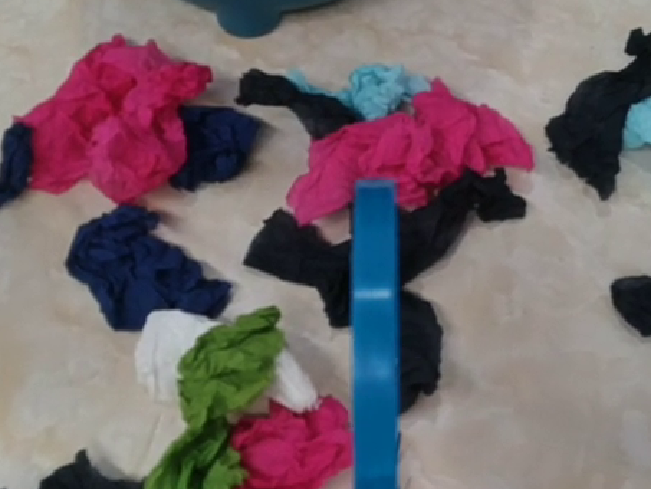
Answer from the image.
> Need to know the nearer one: the surface at x=344, y=216 or the surface at x=49, y=419.
A) the surface at x=344, y=216 B) the surface at x=49, y=419
B
> What's the z-distance of the surface at x=187, y=276 from the camera?
A) 61 centimeters B) 31 centimeters C) 16 centimeters D) 117 centimeters
B
> At what distance from the camera does the surface at x=10, y=350 appear?
A) 18 centimeters B) 31 centimeters
B
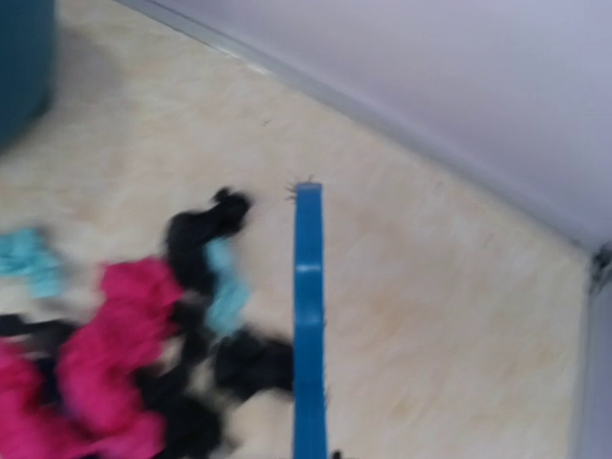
> Need to know the nearer one: the surface at x=362, y=197 or the surface at x=60, y=404.
A) the surface at x=60, y=404 B) the surface at x=362, y=197
A
> What's the z-distance of the surface at x=458, y=172 from the camera?
A) 76 centimeters B) 118 centimeters C) 49 centimeters
C
> At what distance from the camera does the surface at x=546, y=425 appear?
A) 68 centimeters B) 39 centimeters C) 22 centimeters D) 13 centimeters
B
